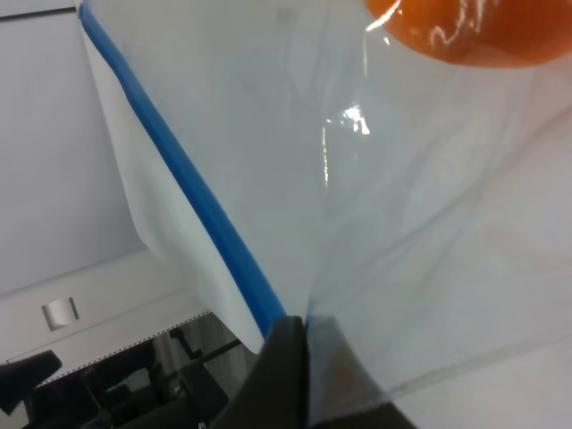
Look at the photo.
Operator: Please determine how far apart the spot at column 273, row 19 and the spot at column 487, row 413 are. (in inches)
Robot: I'd say 9.6 in.
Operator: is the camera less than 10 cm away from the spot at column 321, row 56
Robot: nope
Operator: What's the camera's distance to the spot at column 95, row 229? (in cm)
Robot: Roughly 85.2 cm.
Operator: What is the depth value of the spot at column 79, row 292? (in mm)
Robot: 1256 mm.
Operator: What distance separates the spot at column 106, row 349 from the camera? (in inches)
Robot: 52.5 in or so.
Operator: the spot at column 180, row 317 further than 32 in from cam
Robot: yep
